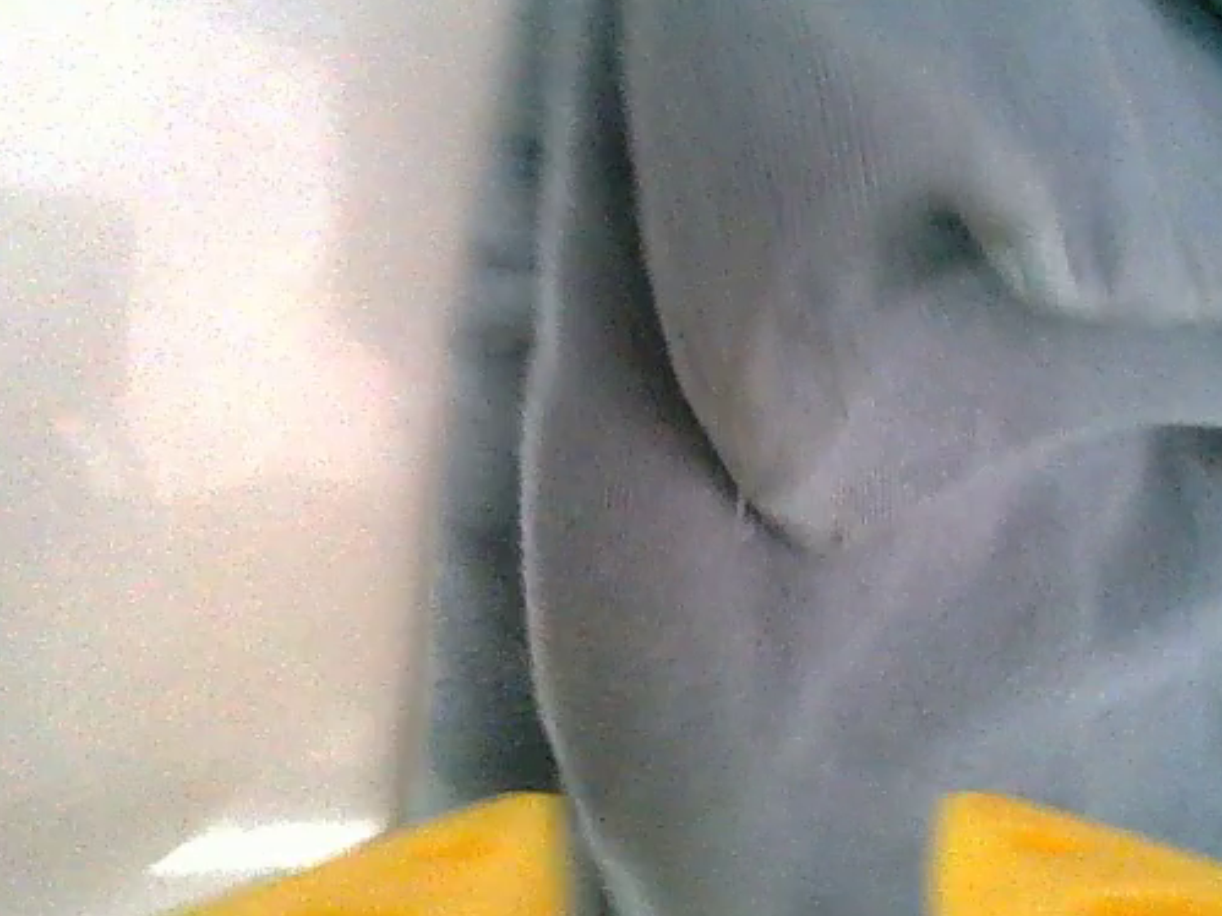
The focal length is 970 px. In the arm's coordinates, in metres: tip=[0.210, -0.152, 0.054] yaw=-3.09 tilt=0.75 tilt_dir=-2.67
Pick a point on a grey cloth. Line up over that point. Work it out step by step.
Grey cloth: at (924, 422)
Going straight down, the gripper lands at: (560, 725)
Gap right in the picture ≈ 0.069 m
Gap up in the picture ≈ 0.032 m
Picture right, in the arm's axes = (cos(yaw), sin(yaw)) = (cos(-3.09), sin(-3.09)) = (-0.999, -0.052)
Picture up, in the arm's axes = (-sin(yaw), cos(yaw)) = (0.052, -0.999)
Move = gap right * picture right + gap up * picture up = 0.069 * (-0.999, -0.052) + 0.032 * (0.052, -0.999) = (-0.067, -0.036) m
Target = tip + move = (0.210, -0.152) + (-0.067, -0.036) = (0.143, -0.188) m
Length of the move = sqrt((-0.067)^2 + (-0.036)^2) = 0.076 m
Already lined up (within 0.02 m)? 0.076 >= 0.02, so no
